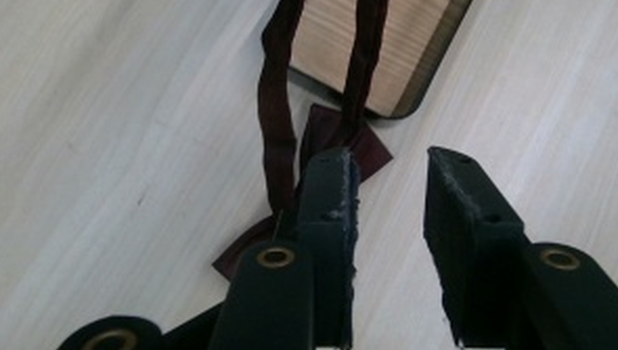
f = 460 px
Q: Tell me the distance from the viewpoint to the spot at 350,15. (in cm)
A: About 28.2 cm.
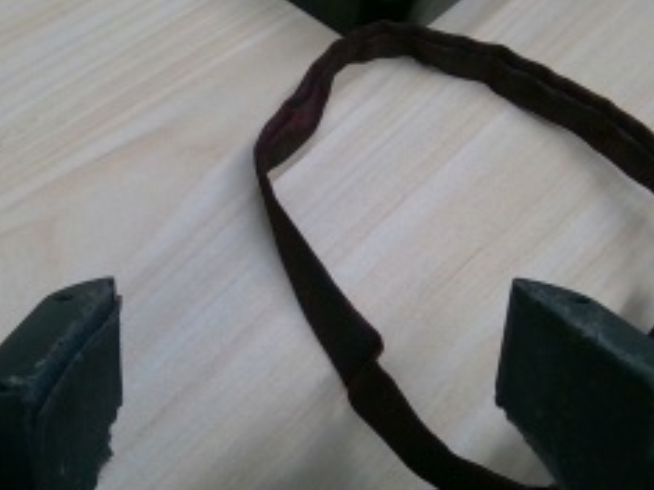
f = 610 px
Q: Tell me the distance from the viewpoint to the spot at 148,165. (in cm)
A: About 17.3 cm.
